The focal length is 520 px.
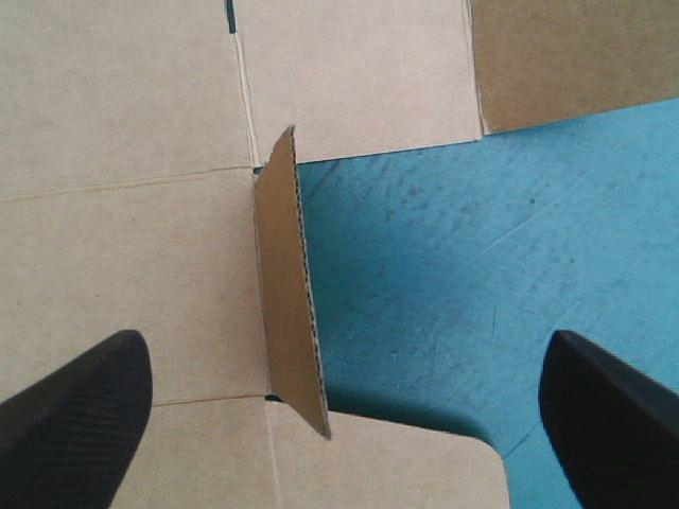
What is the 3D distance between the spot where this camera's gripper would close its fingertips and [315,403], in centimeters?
3.7

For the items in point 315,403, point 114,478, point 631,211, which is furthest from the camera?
point 631,211

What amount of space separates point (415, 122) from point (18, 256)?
7.45 inches

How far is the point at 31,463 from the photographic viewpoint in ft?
0.257

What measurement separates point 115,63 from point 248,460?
0.189 metres

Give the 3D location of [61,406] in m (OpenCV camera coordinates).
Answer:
(-0.045, 0.029, 0.087)

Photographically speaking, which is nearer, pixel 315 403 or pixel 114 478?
pixel 114 478

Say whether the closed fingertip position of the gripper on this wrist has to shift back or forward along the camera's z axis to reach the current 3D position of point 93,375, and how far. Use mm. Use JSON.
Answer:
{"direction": "back", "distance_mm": 26}

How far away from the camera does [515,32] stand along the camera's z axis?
0.217 m

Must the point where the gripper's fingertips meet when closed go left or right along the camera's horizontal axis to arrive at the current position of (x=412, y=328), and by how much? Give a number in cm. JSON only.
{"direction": "right", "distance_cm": 3.2}

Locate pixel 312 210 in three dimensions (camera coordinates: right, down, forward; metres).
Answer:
(-0.012, -0.009, 0.237)

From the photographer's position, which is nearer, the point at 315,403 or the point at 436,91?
the point at 315,403

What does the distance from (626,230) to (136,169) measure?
21.8 cm

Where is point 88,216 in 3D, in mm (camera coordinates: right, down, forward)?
(-113, -6, 239)

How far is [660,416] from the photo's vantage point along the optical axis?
83 millimetres

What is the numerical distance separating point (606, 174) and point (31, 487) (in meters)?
0.230

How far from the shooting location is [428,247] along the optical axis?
235 millimetres

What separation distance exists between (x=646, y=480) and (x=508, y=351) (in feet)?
0.503

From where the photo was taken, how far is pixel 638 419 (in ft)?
0.285

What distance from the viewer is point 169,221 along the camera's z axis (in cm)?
23.8

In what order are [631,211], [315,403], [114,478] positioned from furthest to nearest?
[631,211] > [315,403] > [114,478]

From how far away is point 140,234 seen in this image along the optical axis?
0.238 meters

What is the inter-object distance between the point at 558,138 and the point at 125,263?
20.0 centimetres

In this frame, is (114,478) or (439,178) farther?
(439,178)

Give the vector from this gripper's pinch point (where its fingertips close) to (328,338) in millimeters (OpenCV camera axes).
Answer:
(-6, 18, 116)

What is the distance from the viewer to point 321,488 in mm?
239

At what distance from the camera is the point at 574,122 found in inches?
9.04
